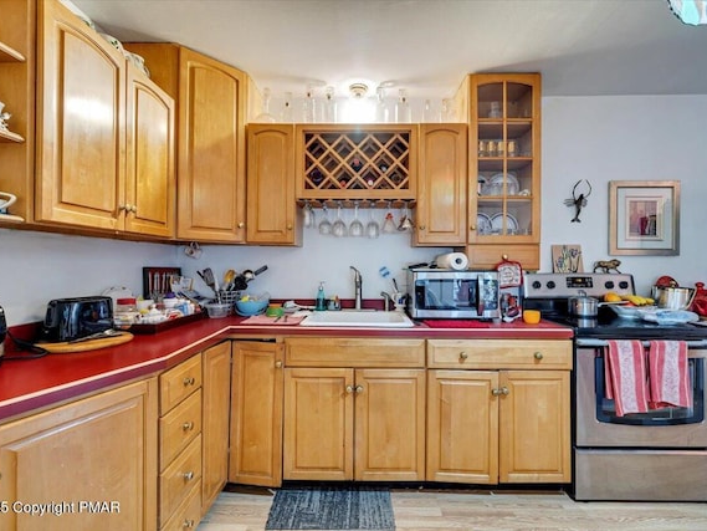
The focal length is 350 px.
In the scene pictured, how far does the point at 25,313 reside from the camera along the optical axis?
146 cm

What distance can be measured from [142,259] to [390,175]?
1614 mm

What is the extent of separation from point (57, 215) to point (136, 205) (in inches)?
15.3

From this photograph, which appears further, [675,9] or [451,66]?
[451,66]

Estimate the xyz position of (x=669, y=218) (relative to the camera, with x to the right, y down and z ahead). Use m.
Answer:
(2.21, -0.33, 2.41)

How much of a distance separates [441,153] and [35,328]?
2.21 meters

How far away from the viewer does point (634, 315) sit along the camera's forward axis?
1991 mm

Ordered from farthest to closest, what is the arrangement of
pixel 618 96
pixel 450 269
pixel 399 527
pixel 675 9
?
1. pixel 618 96
2. pixel 450 269
3. pixel 399 527
4. pixel 675 9

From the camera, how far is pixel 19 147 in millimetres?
1170

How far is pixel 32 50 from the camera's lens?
1.18m

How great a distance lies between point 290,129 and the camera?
2.18 meters

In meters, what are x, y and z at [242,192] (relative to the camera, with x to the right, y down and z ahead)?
(-0.68, -0.45, 2.17)

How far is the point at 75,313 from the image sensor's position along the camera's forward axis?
4.69ft

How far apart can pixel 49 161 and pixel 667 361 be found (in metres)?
2.76

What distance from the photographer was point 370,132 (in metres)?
2.18

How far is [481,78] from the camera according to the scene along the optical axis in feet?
6.99

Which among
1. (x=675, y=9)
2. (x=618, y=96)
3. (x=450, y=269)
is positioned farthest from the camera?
(x=618, y=96)

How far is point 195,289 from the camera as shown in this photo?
249 cm

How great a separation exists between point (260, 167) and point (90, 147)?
953 mm

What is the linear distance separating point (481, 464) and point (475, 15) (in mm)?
2218

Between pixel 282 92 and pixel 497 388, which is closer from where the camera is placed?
pixel 497 388

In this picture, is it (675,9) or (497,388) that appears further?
(497,388)

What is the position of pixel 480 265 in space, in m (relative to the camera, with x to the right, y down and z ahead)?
(0.80, 0.00, 2.18)
